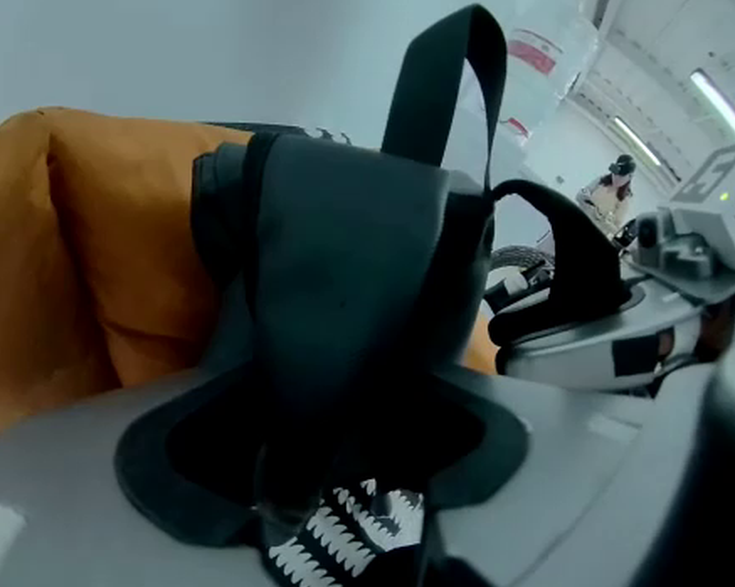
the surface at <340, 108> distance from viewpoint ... 0.427 meters
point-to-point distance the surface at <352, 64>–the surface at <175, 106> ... 0.325 meters
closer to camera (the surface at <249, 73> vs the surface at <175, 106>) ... the surface at <175, 106>
